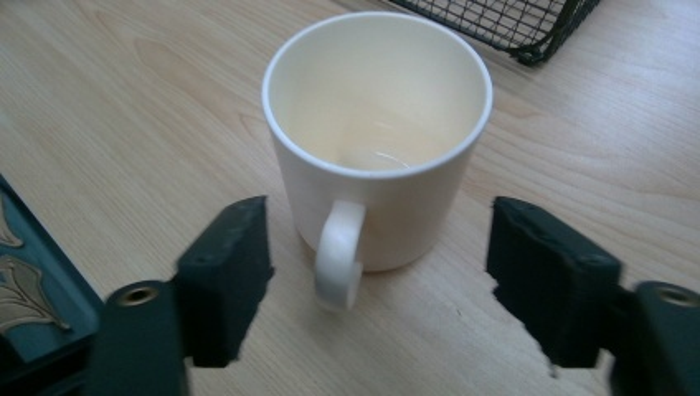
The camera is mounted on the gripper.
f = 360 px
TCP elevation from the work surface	8.0 cm
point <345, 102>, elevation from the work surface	4.2 cm
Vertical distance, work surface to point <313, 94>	5.4 cm
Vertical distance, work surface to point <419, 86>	5.4 cm
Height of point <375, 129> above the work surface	2.4 cm
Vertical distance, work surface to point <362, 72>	5.6 cm
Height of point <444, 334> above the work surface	0.0 cm
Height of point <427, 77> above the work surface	5.9 cm
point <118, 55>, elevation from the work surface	0.0 cm
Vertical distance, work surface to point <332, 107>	4.2 cm
